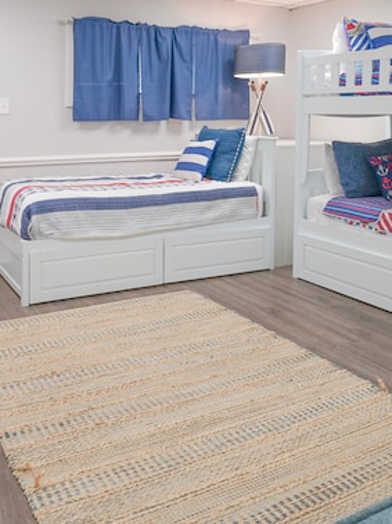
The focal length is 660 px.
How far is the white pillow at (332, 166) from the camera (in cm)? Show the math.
Endpoints: (325, 143), (337, 195)
Physical size ≈ 36.8 cm
Size in pixels = √((337 − 325)² + (195 − 143)²) = 53 px
Distance from the camera = focal length × physical size / size in pixels = 660 × 36.8 / 53 = 458.3 cm
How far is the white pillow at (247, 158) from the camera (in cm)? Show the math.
Endpoints: (254, 135), (239, 181)
Physical size ≈ 36.5 cm
Size in pixels = √((254 − 239)² + (181 − 135)²) = 48 px
Distance from the camera = focal length × physical size / size in pixels = 660 × 36.5 / 48 = 501.9 cm
